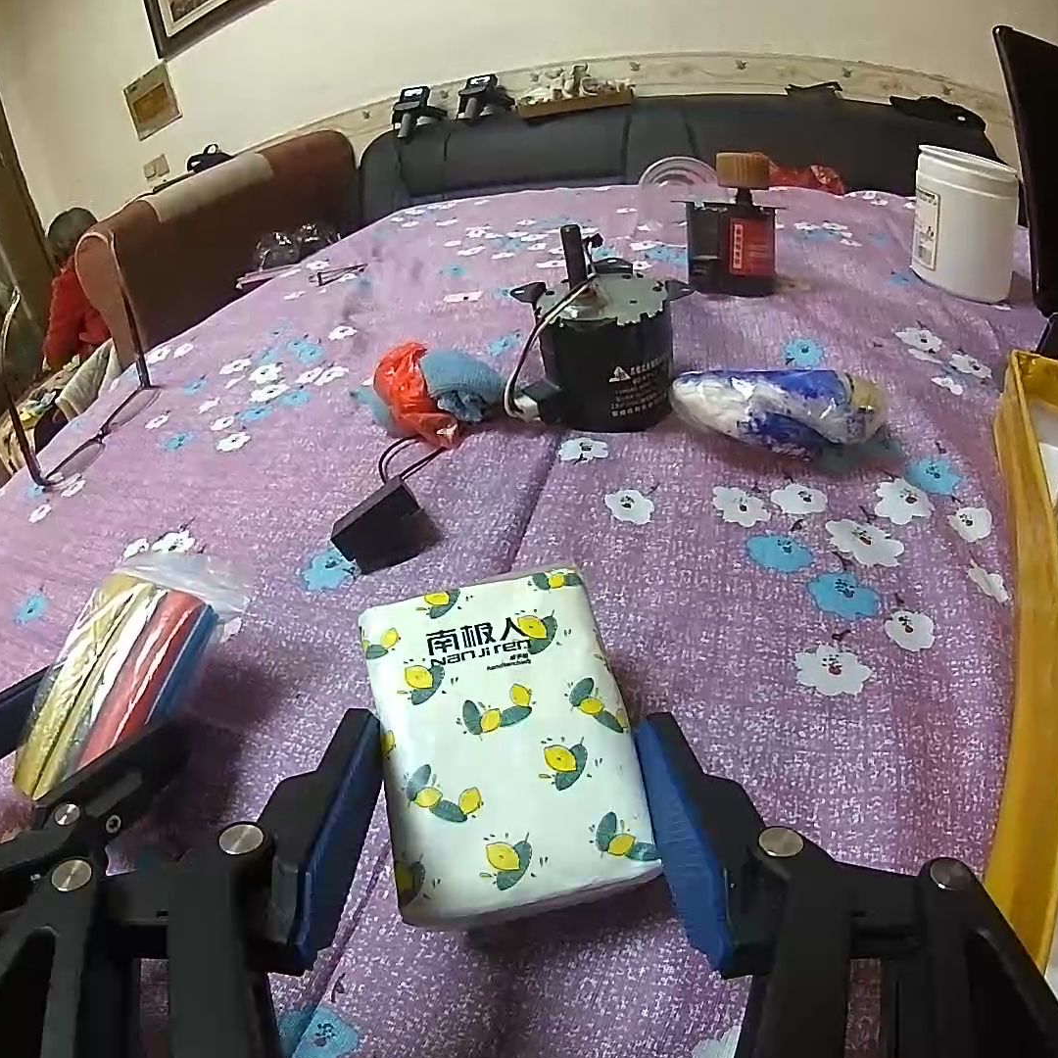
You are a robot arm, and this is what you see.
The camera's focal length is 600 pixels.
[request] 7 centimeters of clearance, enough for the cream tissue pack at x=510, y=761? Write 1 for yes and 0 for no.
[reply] 1
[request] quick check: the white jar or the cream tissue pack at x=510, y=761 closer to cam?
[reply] The cream tissue pack, it seems.
